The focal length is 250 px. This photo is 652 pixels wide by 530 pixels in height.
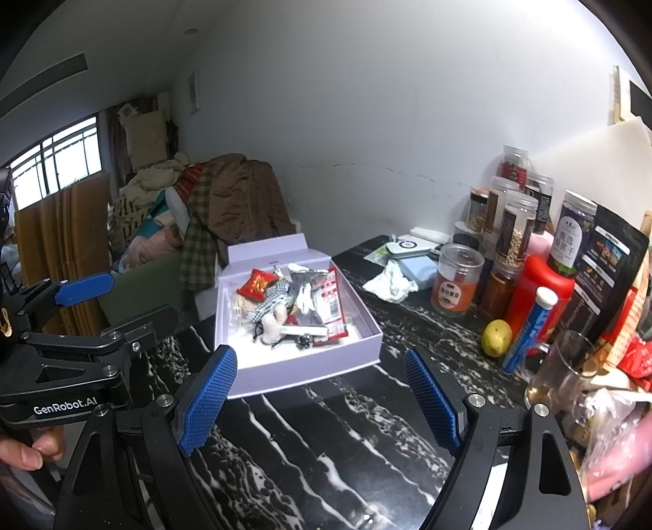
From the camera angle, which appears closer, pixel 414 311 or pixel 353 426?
pixel 353 426

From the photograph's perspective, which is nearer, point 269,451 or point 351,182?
point 269,451

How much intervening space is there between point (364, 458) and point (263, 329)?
0.24m

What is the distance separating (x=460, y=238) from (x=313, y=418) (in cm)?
42.5

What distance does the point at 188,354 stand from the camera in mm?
365

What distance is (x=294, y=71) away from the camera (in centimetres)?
70.7

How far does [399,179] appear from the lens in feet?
2.09

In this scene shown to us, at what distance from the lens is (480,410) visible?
6.3 centimetres

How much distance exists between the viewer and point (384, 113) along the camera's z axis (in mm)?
570

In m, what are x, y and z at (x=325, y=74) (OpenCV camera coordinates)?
(0.012, -0.674, 0.629)

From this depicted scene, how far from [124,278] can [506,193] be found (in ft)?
4.23

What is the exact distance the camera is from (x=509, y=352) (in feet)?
0.94

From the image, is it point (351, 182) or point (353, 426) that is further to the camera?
point (351, 182)

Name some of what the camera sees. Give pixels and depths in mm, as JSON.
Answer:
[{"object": "red packet", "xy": [256, 283], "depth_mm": 414}, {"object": "open lilac box", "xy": [309, 371], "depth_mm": 315}, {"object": "checked cloth", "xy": [271, 301], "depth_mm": 384}]

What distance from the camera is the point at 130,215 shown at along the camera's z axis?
5.016 ft

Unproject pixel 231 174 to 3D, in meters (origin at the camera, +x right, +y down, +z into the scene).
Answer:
(-0.338, -0.389, 0.841)

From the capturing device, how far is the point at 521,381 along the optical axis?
0.898ft

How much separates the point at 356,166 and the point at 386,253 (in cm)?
30.6
